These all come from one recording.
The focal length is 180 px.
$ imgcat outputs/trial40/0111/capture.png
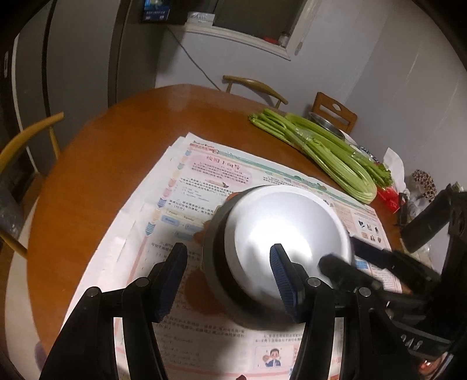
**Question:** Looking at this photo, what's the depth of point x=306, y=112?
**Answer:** 50.5 inches.

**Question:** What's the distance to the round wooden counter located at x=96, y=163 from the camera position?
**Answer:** 8.7 inches.

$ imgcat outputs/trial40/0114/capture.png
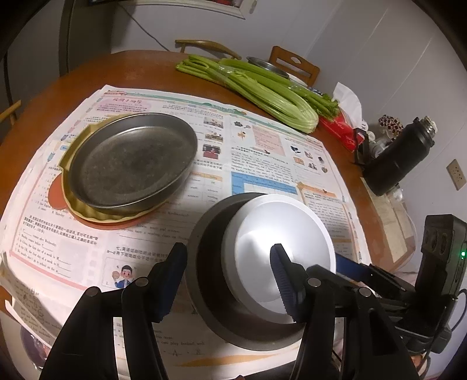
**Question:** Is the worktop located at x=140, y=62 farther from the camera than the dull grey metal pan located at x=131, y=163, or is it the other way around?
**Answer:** The worktop.

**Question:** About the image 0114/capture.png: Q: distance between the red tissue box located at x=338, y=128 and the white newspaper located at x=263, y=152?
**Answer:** 13.9 inches.

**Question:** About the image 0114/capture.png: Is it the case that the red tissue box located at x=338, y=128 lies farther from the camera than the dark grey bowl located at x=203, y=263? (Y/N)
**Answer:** Y.

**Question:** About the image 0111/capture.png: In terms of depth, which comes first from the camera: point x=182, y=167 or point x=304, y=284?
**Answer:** Point x=304, y=284.

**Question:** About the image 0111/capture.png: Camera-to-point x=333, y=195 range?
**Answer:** 14.2 inches.

